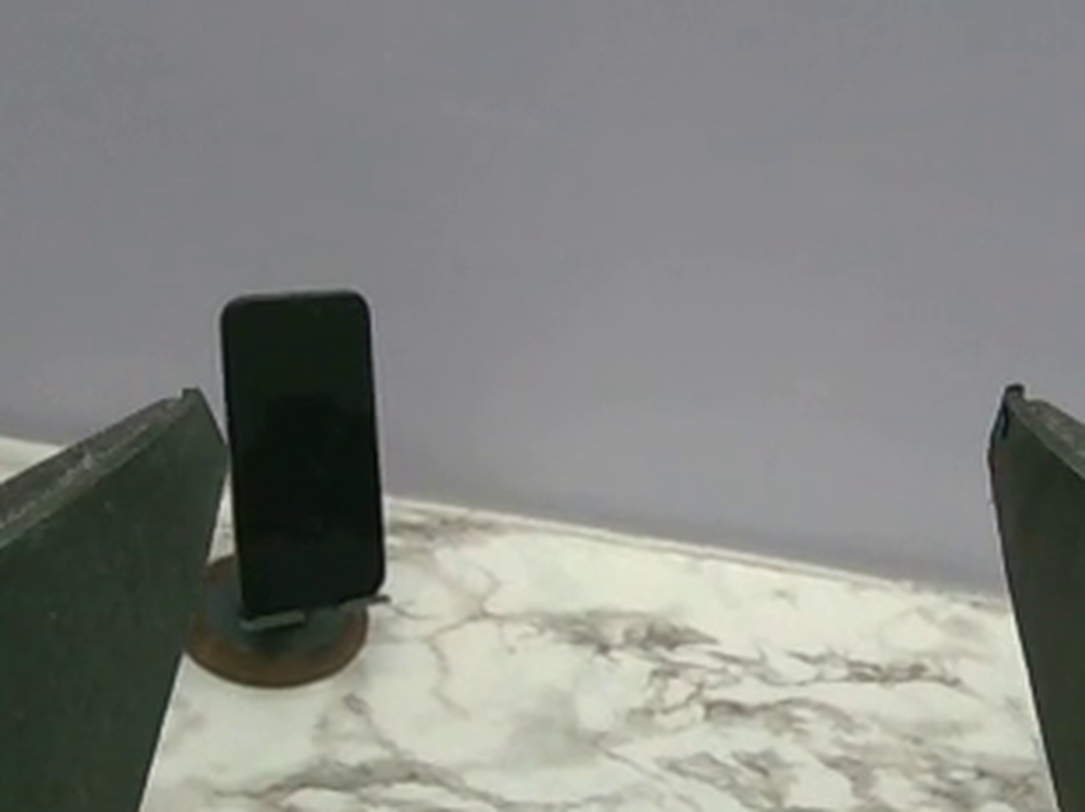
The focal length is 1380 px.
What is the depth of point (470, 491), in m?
0.809
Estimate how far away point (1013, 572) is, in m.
0.145
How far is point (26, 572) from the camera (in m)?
0.106
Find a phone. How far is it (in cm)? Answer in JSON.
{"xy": [295, 351], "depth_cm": 62.9}
